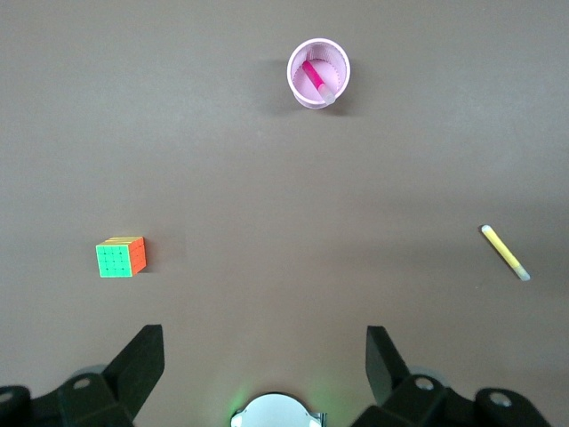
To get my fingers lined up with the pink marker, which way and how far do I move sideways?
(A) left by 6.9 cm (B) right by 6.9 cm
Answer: (B) right by 6.9 cm
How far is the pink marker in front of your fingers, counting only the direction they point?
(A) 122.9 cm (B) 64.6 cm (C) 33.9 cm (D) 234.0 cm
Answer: (C) 33.9 cm
